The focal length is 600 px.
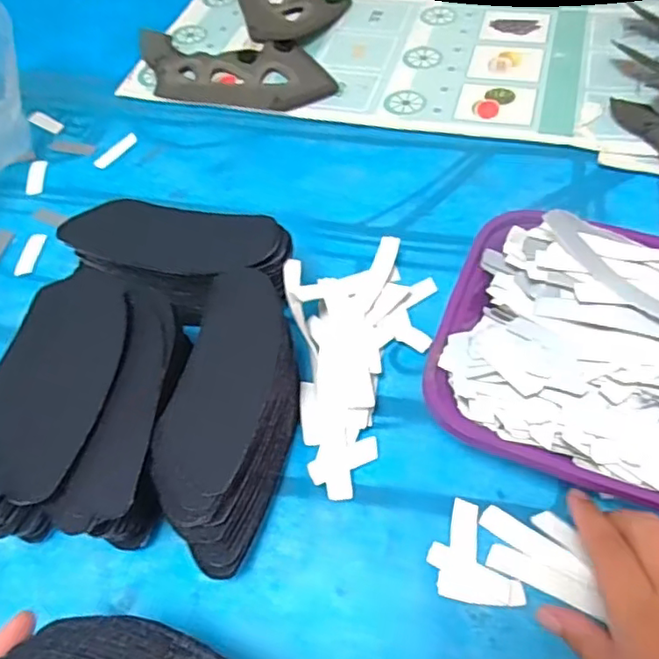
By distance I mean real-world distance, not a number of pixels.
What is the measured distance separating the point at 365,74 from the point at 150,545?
486 mm

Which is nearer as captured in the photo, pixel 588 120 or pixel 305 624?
pixel 305 624

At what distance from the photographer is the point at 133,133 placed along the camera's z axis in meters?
0.58

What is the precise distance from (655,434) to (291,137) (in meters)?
0.40

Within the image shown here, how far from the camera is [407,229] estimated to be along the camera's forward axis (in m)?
0.48

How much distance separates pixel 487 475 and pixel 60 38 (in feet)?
2.43

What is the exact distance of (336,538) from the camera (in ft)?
1.09

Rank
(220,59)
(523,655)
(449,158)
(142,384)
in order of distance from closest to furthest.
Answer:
(523,655)
(142,384)
(449,158)
(220,59)

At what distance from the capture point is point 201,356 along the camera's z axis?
0.34 meters

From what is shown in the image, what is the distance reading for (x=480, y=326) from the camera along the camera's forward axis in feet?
1.24

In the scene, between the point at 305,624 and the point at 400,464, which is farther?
the point at 400,464

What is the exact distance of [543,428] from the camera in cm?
32.2

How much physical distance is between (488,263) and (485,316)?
38 millimetres

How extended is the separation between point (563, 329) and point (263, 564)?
0.22m

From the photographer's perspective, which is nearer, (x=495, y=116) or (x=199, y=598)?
(x=199, y=598)

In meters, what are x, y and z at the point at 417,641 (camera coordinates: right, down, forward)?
(0.044, 0.156, 0.298)

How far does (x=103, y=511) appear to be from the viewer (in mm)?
297

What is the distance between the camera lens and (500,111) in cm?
55.0

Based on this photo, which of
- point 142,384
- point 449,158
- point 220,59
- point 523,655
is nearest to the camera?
point 523,655

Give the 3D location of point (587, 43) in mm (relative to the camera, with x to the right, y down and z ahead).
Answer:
(263, -292, 608)

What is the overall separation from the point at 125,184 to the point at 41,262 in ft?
0.34

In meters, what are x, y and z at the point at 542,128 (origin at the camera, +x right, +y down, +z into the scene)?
(0.188, -0.178, 0.528)

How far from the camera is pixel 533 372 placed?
0.33 m
